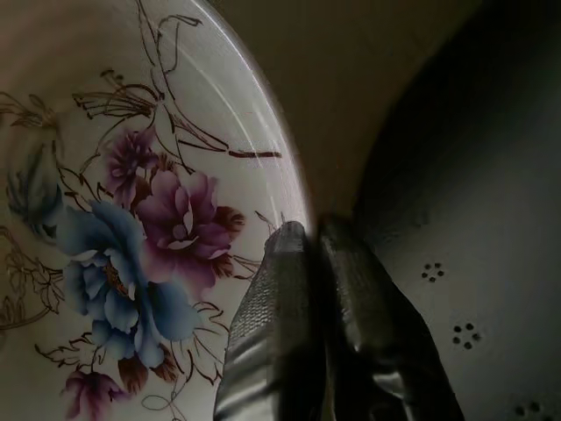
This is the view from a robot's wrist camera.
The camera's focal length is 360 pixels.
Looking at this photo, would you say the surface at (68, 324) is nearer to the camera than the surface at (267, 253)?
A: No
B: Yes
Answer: A
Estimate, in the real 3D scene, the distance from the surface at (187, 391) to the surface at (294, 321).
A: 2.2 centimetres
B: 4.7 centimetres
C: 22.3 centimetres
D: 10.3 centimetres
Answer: D
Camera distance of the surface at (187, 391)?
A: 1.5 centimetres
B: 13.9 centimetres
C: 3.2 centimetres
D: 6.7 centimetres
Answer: B
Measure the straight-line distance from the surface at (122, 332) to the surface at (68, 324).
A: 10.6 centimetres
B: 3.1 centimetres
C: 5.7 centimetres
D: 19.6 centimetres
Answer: B
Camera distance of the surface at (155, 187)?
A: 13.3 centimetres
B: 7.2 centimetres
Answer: A
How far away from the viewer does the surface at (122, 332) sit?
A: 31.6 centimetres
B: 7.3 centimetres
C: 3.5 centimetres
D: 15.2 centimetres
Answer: D
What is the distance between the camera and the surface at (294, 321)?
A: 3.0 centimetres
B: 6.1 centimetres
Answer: B
